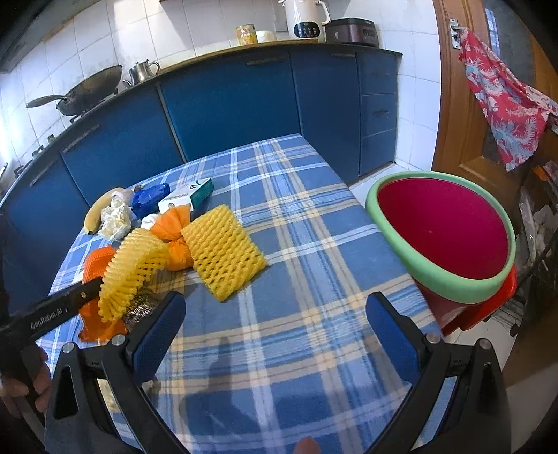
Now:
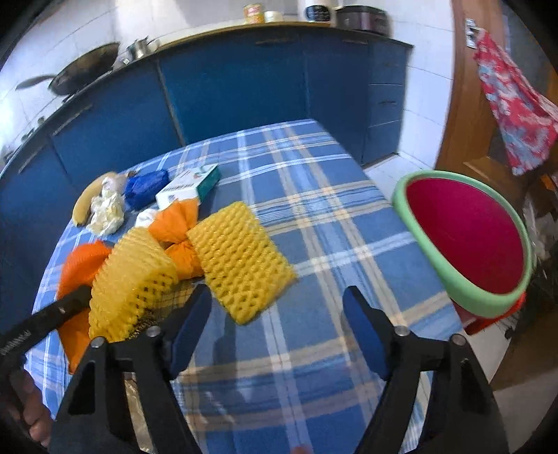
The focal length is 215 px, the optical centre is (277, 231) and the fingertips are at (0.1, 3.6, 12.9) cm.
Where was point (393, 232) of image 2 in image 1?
[358, 225]
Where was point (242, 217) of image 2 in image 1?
[224, 216]
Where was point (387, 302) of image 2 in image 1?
[348, 284]
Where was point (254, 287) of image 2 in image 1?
[231, 270]
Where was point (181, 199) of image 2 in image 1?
[176, 205]
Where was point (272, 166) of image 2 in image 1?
[257, 177]
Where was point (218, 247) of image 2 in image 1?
[203, 240]
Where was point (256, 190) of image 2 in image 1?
[242, 197]
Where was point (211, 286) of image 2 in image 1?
[198, 270]
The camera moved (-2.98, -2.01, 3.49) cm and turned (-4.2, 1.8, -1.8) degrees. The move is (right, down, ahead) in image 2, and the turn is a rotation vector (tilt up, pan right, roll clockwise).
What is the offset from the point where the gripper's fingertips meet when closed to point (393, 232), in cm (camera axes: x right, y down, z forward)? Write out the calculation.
Same point in image 1: (358, 225)
Lens distortion: too large to triangulate
Depth by eye ≈ 18.0 cm
Right of the camera ≈ 10.8 cm
Down from the camera ≈ 0.1 cm
Offset = (right, down, depth) − fingertips = (10.8, 0.1, 18.0) − (0.1, 3.6, 12.9) = (10.7, -3.5, 5.1) cm
Would closing now pinch that exact spot? no
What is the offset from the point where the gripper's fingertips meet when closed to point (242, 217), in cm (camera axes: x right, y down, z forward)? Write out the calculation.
Same point in image 1: (224, 216)
Lens distortion: small
With the camera's turn undone = (224, 216) rotated by (4.2, -1.8, 1.8) degrees = (217, 198)
Parallax in x = 217 − 242 = -25 px
Pixels from centre = 217 − 277 = -60 px
Depth = (focal length × move right − pixels from centre × move ahead) / parallax = (215 × (-2.98) − (-60) × 3.49) / (-25) = (-640.7 − (-209.4)) / (-25) = -431.3 / (-25) = 17.3 cm
Right of the camera = (x − centre x) × depth / focal length = (242 − 277) × 17.3 / 215 = -2.8 cm
Down from the camera = (y − centre y) × depth / focal length = (217 − 231) × 17.3 / 215 = -1.1 cm
Offset = (right, down, depth) − fingertips = (-2.8, -1.1, 17.3) − (0.1, 3.6, 12.9) = (-2.9, -4.7, 4.4) cm
Would closing now pinch that exact spot? no
